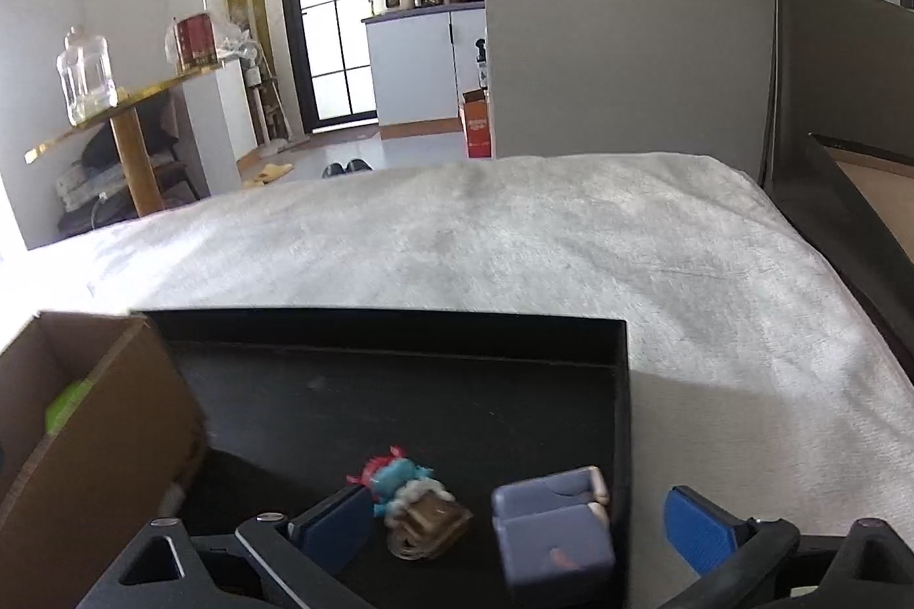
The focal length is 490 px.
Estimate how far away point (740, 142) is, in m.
1.413
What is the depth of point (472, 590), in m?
0.192
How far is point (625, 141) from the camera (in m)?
1.458
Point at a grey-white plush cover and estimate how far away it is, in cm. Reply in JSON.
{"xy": [538, 248], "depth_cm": 42.6}
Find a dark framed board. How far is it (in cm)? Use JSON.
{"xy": [913, 255], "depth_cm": 34.4}
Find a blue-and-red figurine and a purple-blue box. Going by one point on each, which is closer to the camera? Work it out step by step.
Blue-and-red figurine: at (410, 501), depth ≈ 20.5 cm
Purple-blue box: at (551, 537), depth ≈ 16.7 cm
Depths: 16.7 < 20.5
Answer: purple-blue box
